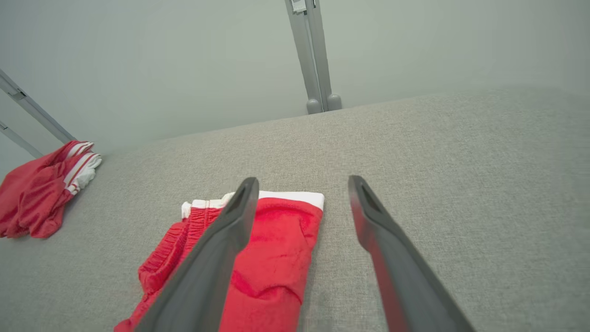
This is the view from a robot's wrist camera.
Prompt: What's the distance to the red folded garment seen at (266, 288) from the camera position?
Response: In camera coordinates, the red folded garment seen at (266, 288) has a depth of 16.9 cm.

